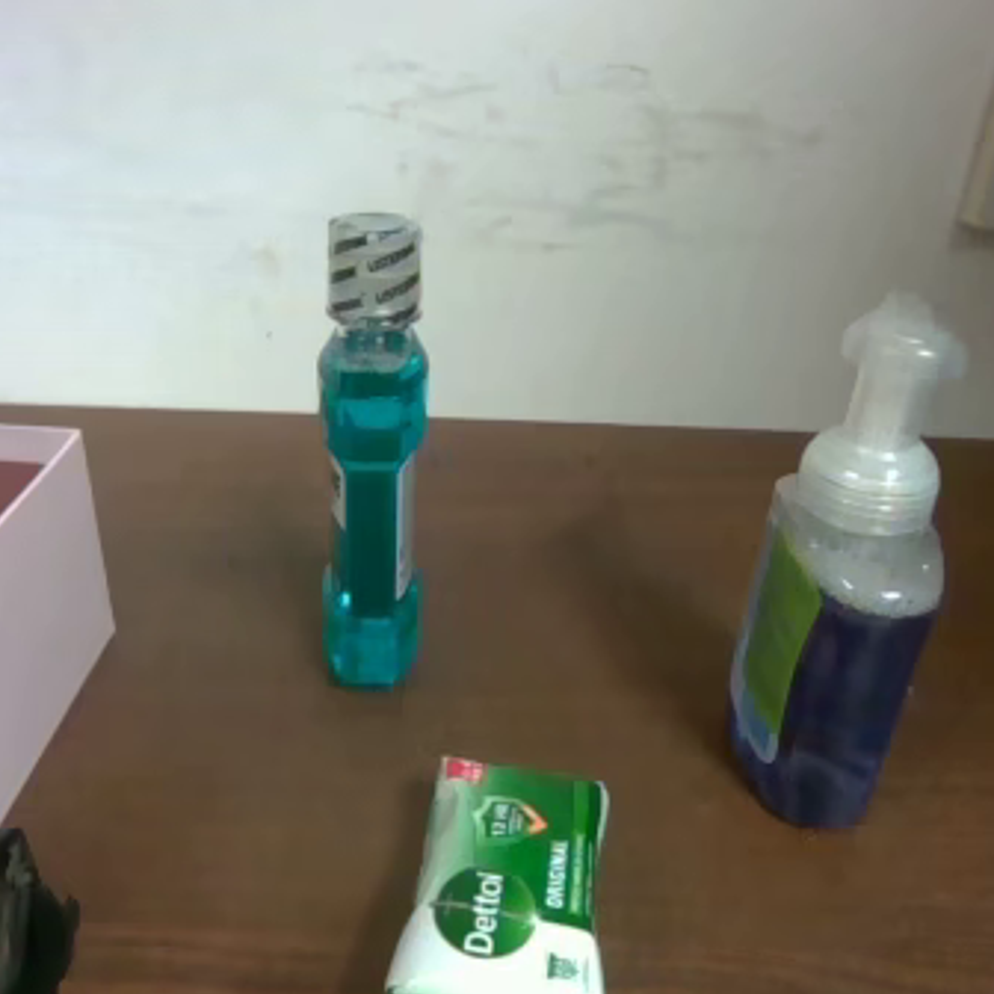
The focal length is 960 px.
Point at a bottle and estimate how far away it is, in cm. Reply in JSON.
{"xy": [850, 578], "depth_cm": 29.5}
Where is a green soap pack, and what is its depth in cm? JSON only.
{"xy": [495, 977], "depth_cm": 24.2}
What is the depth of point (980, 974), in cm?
28.8
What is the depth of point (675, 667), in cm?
41.2
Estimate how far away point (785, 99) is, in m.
0.543
